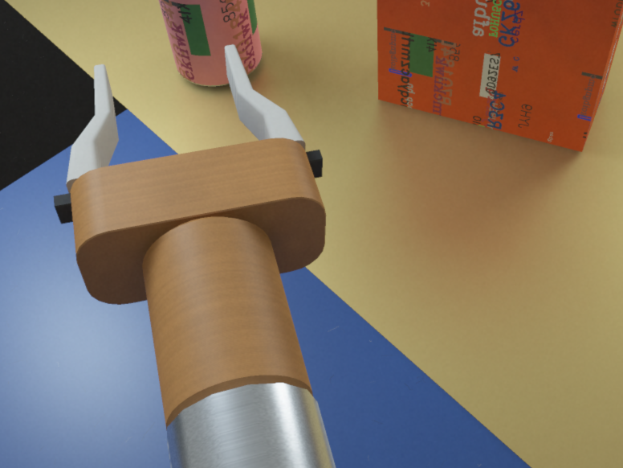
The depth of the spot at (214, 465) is 216 mm.
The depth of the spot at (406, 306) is 458 mm.
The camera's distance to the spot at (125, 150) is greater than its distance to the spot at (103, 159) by 239 mm.
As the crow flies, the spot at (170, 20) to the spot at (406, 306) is 260 mm.
